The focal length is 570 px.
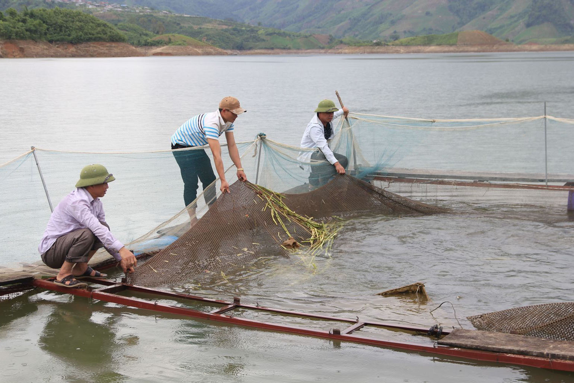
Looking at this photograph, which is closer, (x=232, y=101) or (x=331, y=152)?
(x=232, y=101)

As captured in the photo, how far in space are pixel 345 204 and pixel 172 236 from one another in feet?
8.07

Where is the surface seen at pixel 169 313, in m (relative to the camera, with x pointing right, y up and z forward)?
(-0.94, -0.99, 4.58)

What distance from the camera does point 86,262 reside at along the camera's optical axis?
4773mm

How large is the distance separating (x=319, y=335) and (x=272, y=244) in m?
2.02

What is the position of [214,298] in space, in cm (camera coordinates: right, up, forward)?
(-62, -92, 491)

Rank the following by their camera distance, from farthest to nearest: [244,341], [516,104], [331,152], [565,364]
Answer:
[516,104]
[331,152]
[244,341]
[565,364]

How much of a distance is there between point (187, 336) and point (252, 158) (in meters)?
2.92

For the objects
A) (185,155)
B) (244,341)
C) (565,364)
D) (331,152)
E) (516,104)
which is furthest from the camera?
(516,104)

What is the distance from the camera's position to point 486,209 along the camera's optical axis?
7.77 meters

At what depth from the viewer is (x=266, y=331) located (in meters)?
4.16

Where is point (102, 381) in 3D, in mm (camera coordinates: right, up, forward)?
(-1161, -1192, 3574)

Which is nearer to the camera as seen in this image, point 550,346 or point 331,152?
point 550,346

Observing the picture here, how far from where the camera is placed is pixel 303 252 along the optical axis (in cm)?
600

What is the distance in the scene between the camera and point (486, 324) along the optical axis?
3959 millimetres

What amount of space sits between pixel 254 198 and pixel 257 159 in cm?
89

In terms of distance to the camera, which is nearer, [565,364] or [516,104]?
[565,364]

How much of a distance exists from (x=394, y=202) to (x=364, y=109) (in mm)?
18418

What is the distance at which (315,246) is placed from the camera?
615 centimetres

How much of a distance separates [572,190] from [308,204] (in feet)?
11.4

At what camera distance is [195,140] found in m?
6.23

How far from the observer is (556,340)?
3557 millimetres

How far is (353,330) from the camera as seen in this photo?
398 centimetres
